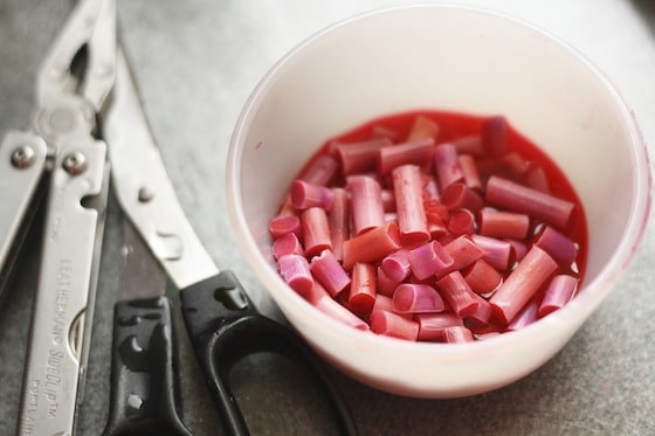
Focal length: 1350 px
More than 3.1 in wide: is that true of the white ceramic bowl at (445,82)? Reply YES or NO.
YES.
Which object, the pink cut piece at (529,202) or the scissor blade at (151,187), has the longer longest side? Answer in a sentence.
bigger is the scissor blade
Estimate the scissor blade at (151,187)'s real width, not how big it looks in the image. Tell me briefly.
About 0.7 in across.
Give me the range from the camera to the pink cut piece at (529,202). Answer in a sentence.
I'd say 18.3 in.
